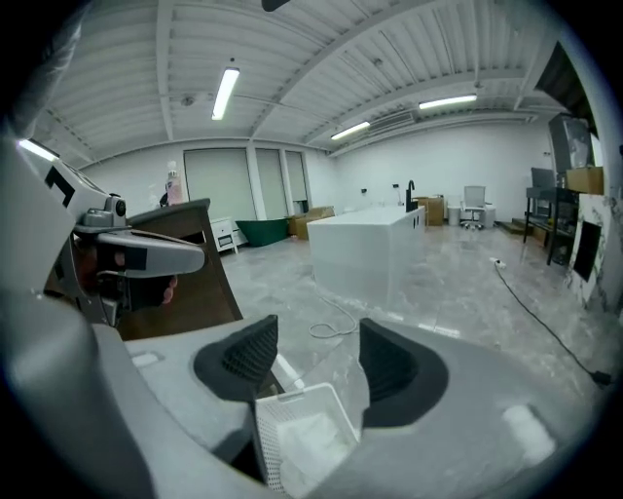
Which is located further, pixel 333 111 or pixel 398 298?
pixel 333 111

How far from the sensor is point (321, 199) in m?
5.259

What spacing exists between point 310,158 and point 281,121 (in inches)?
72.35

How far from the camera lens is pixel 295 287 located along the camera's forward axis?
140.3 centimetres

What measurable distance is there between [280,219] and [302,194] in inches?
66.04

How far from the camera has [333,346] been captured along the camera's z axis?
0.715 m

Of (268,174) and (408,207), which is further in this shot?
(268,174)

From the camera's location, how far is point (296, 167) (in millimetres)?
4616

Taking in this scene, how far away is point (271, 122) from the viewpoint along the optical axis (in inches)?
116.35

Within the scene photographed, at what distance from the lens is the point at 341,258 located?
109.1 centimetres

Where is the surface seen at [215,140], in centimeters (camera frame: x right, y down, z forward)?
(-245.7, -261.4, 281.1)

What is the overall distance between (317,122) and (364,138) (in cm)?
164.5

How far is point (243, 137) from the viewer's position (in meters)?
3.077

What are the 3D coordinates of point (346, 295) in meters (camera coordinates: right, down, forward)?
(0.254, 0.400, 1.141)

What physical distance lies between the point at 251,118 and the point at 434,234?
461.9cm

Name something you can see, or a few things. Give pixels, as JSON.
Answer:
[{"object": "basket", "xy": [307, 443]}]

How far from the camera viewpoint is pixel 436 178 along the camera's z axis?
315.2 cm

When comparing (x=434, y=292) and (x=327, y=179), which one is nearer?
(x=434, y=292)
